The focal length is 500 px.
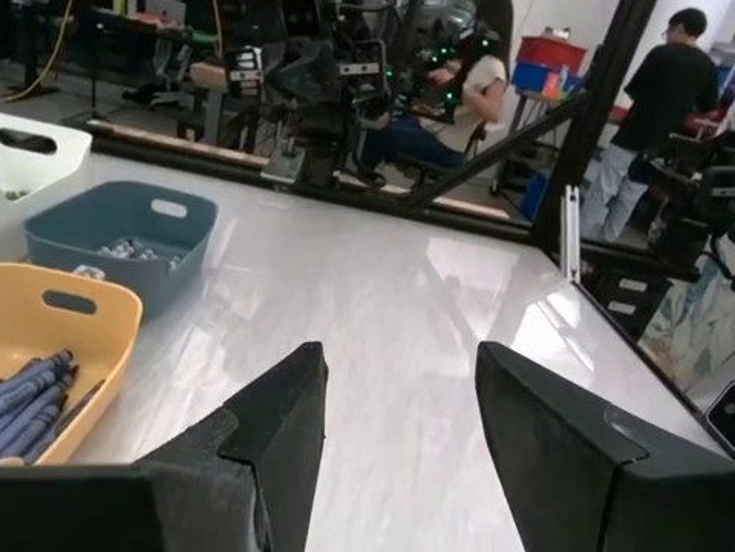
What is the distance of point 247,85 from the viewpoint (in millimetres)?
564

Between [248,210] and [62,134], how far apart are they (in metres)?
0.23

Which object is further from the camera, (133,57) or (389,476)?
(133,57)

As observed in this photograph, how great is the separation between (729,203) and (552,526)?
2.658ft

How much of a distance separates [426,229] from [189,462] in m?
0.73

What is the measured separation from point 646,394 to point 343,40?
50.7 cm

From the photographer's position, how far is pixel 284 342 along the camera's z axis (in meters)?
0.41

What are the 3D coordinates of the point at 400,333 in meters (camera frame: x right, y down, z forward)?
(0.030, 0.054, 0.466)

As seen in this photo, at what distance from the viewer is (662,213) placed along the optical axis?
816mm

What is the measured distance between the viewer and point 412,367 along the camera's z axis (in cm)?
42.1

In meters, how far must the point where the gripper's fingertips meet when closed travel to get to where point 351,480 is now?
0.21

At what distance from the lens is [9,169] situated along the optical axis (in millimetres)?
489

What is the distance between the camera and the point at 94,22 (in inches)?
131.70

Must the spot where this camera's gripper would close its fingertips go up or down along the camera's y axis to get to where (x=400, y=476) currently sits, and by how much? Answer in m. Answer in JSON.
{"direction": "down", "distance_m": 0.105}

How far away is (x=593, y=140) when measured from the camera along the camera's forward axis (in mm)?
731

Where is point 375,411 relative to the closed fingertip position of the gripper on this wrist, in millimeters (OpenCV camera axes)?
(-1, 78, 249)

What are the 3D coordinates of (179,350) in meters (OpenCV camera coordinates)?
(-0.140, 0.055, 0.364)

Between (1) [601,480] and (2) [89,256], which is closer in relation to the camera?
(1) [601,480]

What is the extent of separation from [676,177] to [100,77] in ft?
12.62

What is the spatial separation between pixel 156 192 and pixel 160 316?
141 millimetres

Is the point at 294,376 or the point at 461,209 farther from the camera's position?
the point at 461,209

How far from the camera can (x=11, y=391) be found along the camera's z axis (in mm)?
261

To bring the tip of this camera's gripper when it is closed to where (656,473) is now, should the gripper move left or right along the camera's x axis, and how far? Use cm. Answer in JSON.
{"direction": "right", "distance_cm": 2.5}

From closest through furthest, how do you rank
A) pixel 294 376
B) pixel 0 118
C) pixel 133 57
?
pixel 294 376, pixel 0 118, pixel 133 57

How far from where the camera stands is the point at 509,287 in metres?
0.64

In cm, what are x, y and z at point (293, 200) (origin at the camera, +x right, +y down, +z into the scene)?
(-11.1, -11.2, 73.5)

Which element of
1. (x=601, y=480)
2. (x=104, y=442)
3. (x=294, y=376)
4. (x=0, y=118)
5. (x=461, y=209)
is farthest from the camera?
(x=461, y=209)
